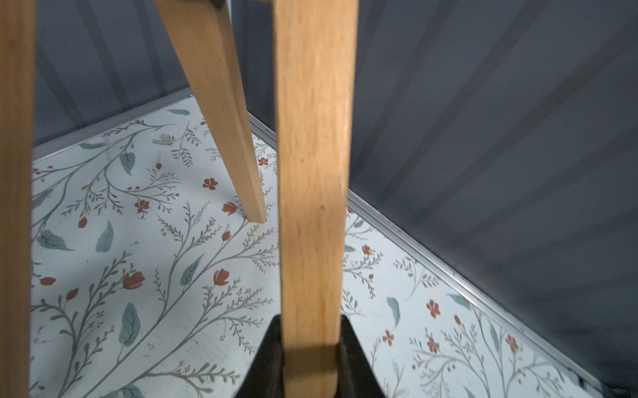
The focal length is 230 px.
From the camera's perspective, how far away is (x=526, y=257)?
0.901ft

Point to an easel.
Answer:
[315, 175]

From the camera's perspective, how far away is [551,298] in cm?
28.5

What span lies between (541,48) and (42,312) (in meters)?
0.43

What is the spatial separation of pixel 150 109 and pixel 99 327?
0.848 ft

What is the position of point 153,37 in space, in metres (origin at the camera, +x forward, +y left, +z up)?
(0.292, 0.213, 0.195)

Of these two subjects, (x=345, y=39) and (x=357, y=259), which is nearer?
(x=345, y=39)

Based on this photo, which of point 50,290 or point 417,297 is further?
point 417,297

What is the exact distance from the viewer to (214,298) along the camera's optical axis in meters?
0.22

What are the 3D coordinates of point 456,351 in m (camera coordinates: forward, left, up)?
(0.250, -0.145, -0.150)

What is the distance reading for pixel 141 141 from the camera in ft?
0.94

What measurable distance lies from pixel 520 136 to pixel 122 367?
38.0cm

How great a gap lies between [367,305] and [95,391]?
0.23m

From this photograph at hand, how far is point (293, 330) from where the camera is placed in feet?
0.23

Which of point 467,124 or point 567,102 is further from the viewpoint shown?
point 467,124

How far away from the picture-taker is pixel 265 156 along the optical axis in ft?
1.06

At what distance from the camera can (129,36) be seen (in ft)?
0.89

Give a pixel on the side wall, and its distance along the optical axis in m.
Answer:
(495, 138), 0.228 m

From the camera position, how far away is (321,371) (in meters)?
0.08
